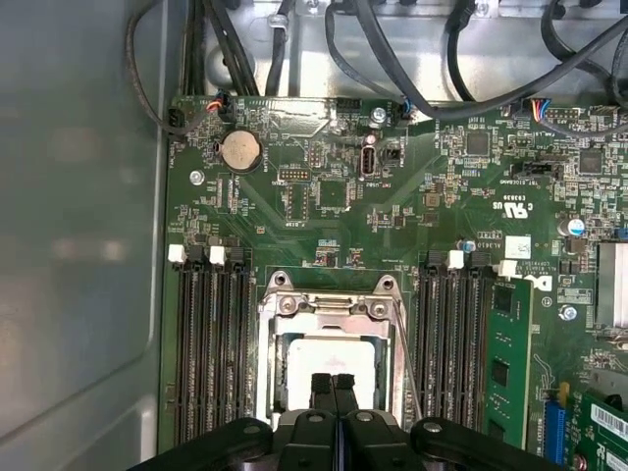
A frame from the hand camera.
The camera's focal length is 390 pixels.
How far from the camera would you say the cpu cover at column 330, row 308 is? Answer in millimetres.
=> 197 mm
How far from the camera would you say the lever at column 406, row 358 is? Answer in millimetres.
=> 199 mm
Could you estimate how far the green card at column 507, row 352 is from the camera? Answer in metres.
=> 0.177 m
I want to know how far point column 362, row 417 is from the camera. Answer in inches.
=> 4.5 in
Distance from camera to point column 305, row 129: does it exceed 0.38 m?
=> No
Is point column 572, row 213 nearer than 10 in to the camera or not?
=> Yes
